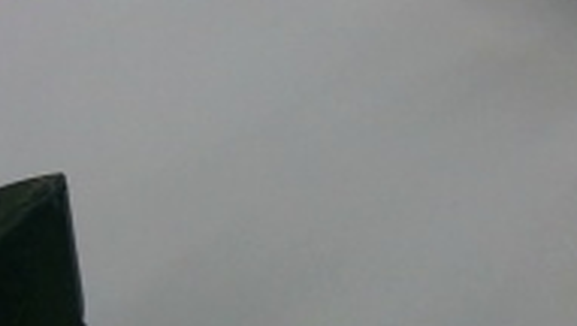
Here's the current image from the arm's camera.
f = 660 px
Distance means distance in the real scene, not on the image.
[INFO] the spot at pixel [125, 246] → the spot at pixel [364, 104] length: 0.124 m.
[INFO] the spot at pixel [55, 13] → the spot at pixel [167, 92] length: 0.107 m.
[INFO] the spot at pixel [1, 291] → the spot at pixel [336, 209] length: 0.191 m.
